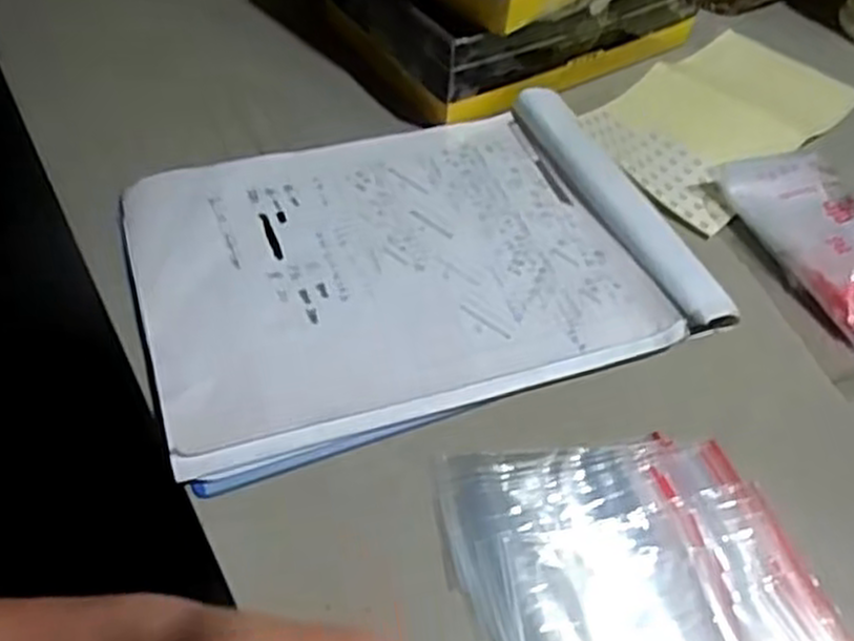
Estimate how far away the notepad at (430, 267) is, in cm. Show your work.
Opposite edges: (171, 471), (728, 293)
True size ≈ 35.3 cm
Apparent size = sqrt((728 - 171)^2 + (471 - 293)^2) = 585 px
Focal length ≈ 830 px
Depth = focal length * true size / apparent size = 830 * 35.3 / 585 = 50.1 cm
